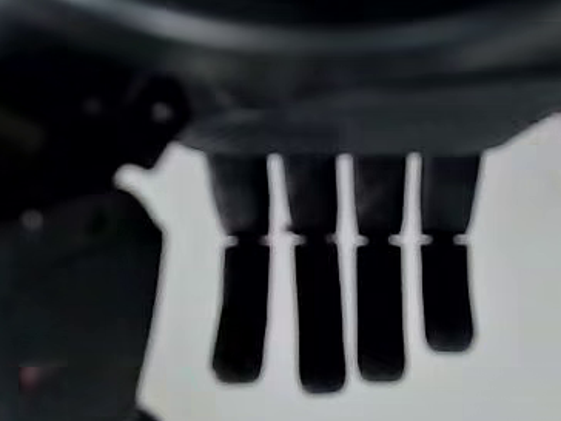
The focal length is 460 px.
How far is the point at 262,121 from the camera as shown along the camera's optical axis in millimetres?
72

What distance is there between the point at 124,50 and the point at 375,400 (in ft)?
2.001

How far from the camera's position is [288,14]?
0.054 metres

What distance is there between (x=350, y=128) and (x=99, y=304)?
47mm

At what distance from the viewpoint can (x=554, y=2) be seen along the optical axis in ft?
0.155

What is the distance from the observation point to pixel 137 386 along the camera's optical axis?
3.37 inches

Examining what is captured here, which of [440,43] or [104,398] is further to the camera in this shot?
[104,398]

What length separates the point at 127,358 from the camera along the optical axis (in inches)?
3.24

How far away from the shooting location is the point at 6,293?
72 mm

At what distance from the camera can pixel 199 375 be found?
26.28 inches

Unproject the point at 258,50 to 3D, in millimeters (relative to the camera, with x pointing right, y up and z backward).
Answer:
(-2, 18, -56)

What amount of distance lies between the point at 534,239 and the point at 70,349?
1.845ft

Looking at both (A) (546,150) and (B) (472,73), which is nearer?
(B) (472,73)

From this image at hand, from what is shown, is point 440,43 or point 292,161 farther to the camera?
point 292,161

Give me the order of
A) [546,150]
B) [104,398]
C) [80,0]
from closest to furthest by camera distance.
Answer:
1. [80,0]
2. [104,398]
3. [546,150]

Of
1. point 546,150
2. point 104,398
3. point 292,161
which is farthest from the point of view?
point 546,150

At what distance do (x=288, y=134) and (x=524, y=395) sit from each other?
1.972 ft

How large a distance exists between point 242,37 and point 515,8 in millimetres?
30

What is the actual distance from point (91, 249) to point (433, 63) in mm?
51

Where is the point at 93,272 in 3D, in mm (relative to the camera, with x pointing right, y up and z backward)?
(-26, -9, -71)

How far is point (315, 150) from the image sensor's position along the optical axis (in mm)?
85

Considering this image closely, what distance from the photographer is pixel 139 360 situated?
0.278ft

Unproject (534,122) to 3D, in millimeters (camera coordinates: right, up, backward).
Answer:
(39, 14, -69)
